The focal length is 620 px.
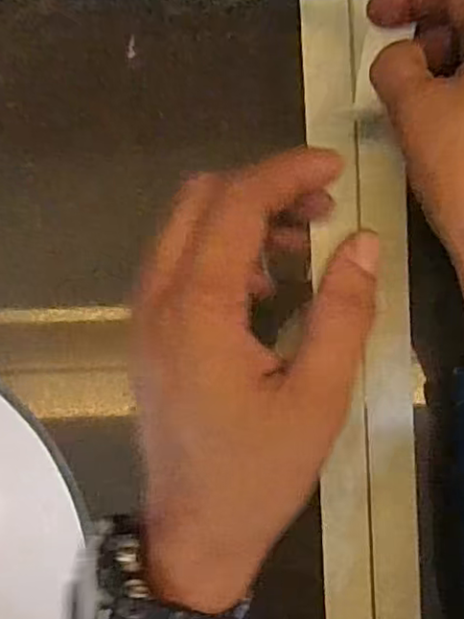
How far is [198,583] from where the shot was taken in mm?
211

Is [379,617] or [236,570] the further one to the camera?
[379,617]

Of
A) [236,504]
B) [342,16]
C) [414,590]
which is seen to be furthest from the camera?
[342,16]

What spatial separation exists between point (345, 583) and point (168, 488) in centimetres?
14.2

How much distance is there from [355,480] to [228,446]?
13.3cm

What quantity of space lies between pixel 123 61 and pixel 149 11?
0.087 ft

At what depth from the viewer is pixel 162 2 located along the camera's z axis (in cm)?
35.7

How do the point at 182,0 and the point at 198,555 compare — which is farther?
the point at 182,0

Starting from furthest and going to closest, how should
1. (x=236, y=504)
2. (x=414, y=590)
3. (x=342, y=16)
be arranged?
(x=342, y=16)
(x=414, y=590)
(x=236, y=504)

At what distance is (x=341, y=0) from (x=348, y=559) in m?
0.284

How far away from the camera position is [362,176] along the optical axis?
1.104ft

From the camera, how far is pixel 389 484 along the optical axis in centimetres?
30.5

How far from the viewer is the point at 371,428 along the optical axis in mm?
312

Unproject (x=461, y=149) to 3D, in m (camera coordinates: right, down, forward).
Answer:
(0.092, -0.061, 0.254)

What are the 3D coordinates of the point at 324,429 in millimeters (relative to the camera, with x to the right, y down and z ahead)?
(32, 41, 206)

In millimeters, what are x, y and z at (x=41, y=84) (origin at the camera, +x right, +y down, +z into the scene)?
(-93, -107, 369)

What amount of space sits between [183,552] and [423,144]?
0.190m

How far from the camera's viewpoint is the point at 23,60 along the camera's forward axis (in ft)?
1.207

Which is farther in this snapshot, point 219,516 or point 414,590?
point 414,590

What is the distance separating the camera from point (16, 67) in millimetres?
369

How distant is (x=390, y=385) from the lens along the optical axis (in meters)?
0.316

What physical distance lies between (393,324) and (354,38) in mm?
145

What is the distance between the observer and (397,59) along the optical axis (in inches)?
11.45
